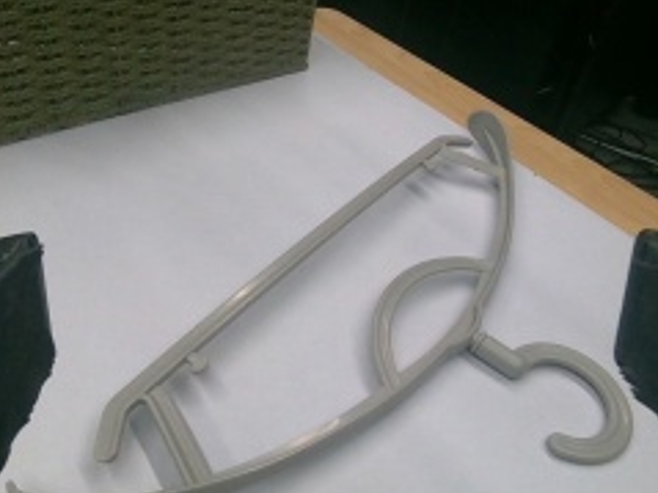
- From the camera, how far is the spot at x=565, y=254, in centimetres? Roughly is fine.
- 40 centimetres
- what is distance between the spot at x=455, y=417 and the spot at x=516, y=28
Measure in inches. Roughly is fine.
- 59 inches
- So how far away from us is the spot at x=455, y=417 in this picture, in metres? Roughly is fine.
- 0.30 metres
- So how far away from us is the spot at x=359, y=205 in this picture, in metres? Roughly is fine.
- 0.38 metres
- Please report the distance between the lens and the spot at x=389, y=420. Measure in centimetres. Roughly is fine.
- 29 centimetres
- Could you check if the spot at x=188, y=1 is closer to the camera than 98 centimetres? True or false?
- true
